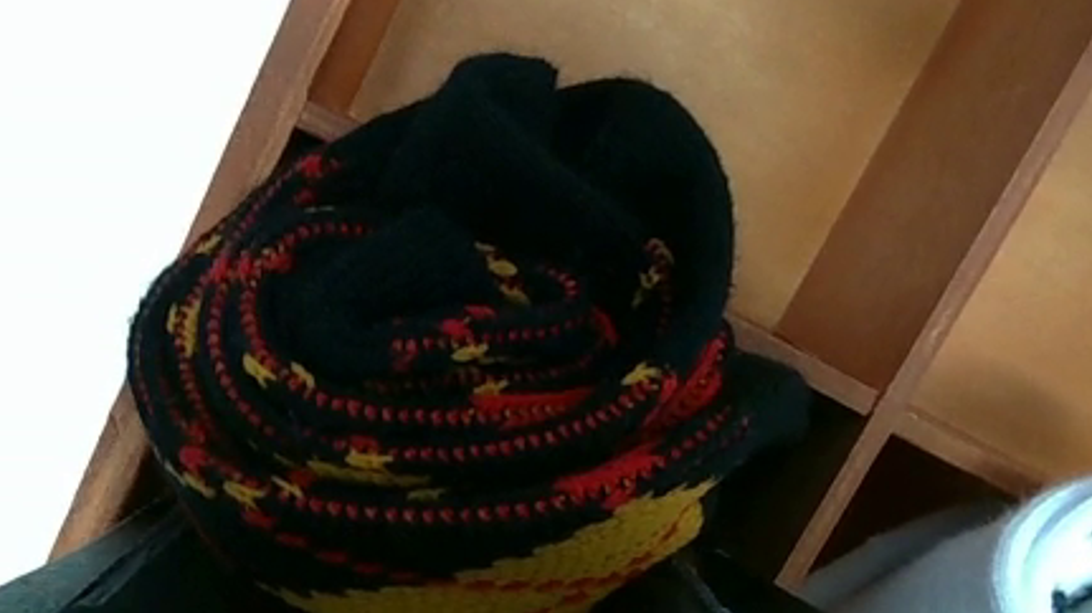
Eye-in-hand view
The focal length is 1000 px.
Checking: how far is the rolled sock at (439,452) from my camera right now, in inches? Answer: 3.7
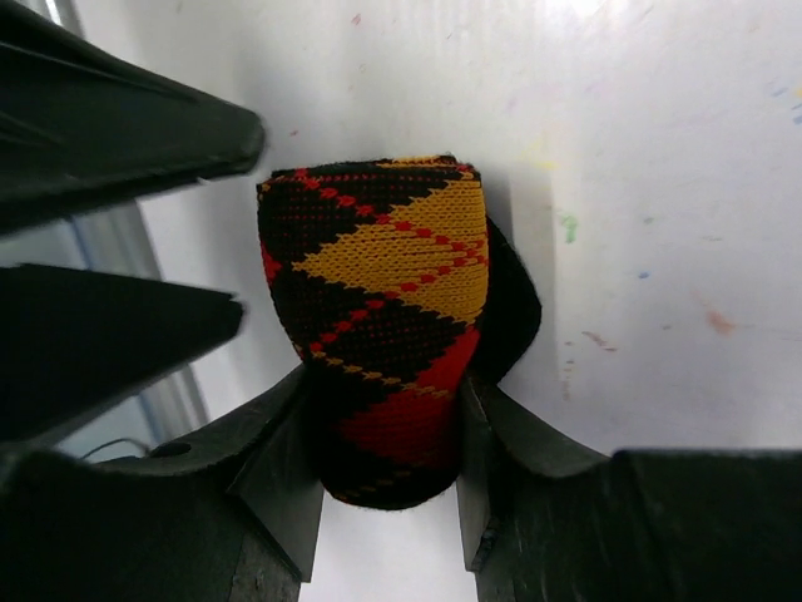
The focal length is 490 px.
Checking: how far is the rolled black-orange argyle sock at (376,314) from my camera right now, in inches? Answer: 4.0
